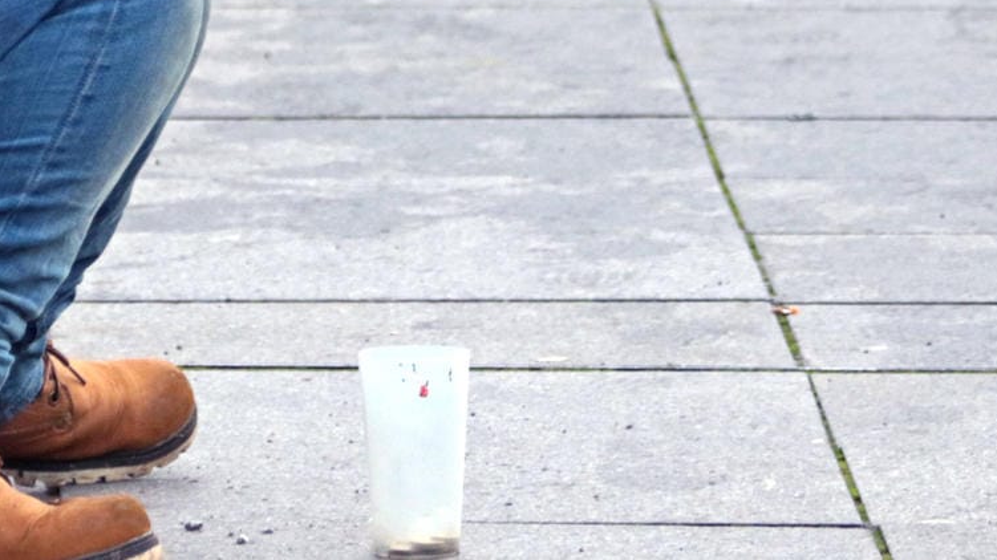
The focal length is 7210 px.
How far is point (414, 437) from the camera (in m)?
5.80
